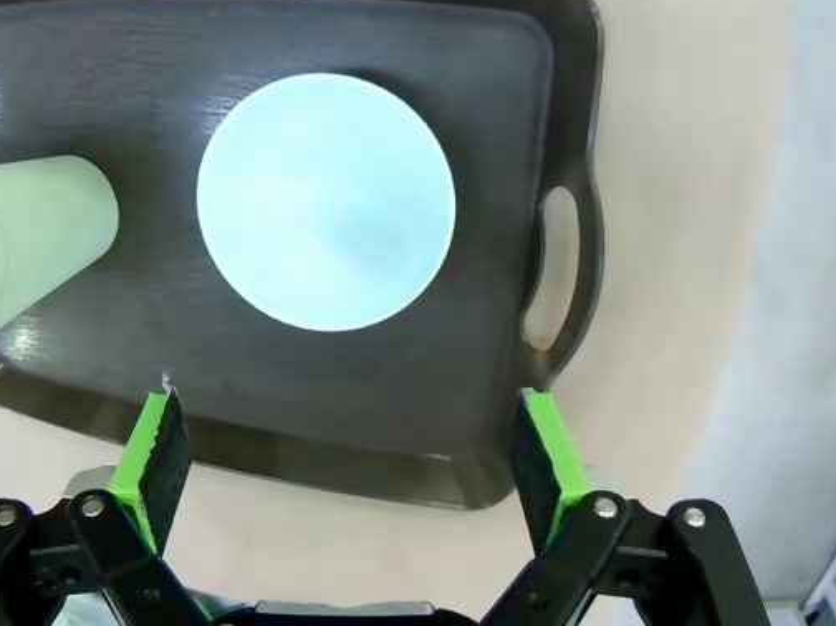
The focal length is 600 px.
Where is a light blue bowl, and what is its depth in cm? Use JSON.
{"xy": [328, 194], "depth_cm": 26.3}
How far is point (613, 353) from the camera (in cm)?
31.2
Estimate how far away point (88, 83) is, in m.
0.32
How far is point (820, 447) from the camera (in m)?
1.19
